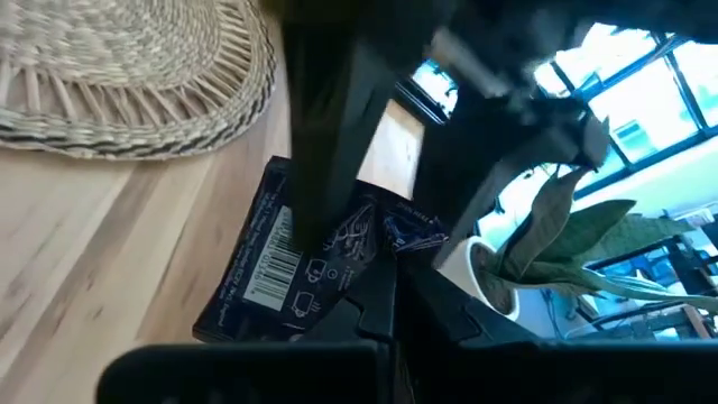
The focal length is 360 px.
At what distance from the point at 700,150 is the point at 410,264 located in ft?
13.10

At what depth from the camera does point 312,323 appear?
107 mm

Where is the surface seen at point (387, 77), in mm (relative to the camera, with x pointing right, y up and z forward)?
(6, 35, 102)

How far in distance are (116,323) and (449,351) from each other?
0.21 meters

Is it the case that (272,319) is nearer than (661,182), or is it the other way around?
(272,319)

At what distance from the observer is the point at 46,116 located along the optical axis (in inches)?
8.71

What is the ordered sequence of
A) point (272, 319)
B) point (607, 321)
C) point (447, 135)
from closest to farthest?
1. point (272, 319)
2. point (447, 135)
3. point (607, 321)

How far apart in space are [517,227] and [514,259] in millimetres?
32

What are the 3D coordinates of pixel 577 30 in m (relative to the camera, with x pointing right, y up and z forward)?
(0.071, 0.059, 0.123)

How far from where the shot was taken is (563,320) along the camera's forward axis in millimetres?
2962

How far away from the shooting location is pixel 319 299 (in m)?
0.11

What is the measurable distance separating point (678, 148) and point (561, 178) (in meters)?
3.73

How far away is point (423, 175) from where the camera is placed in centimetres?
15.3

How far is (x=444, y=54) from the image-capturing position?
0.13m

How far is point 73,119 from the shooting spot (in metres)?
0.23

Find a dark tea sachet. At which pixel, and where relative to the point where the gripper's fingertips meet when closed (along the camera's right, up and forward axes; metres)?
[294,260], offset (-0.032, 0.001, -0.001)

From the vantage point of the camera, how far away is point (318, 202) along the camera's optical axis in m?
0.10

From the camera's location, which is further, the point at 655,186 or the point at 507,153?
the point at 655,186
